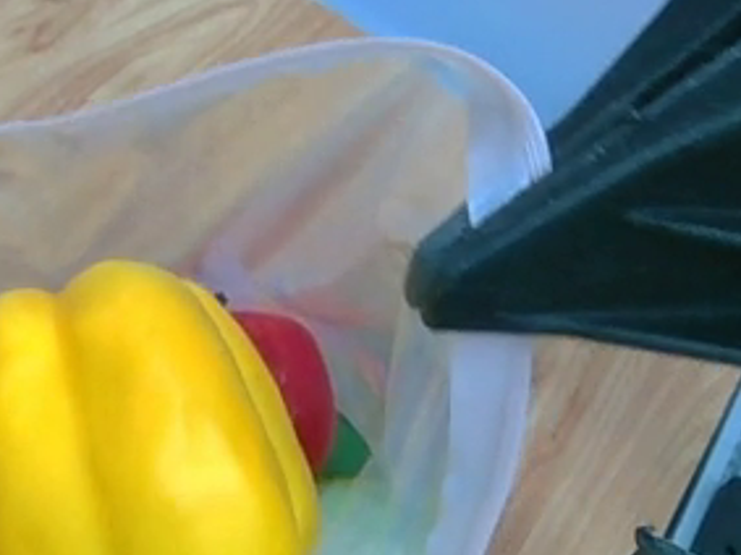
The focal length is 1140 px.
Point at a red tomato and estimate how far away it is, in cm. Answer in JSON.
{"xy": [297, 375], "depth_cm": 23.2}
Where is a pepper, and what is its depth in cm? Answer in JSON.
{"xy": [126, 454], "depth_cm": 22.1}
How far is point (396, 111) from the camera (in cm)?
19.5
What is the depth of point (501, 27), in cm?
74.0
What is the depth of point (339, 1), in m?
0.79
